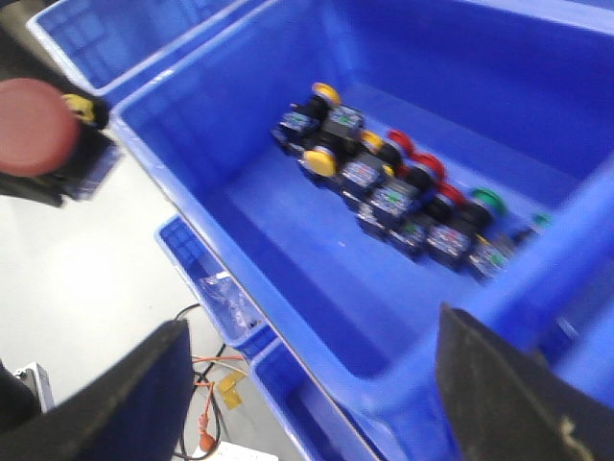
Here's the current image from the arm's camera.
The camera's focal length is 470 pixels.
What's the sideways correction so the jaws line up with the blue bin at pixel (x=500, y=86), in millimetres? 182mm right, approximately.
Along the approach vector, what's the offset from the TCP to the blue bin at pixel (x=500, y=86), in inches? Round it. About 15in, forward only.
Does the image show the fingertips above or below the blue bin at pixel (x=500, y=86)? The fingertips appear below the blue bin at pixel (x=500, y=86) in the image.
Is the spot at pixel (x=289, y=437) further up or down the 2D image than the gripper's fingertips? The spot at pixel (x=289, y=437) is further down in the 2D image.
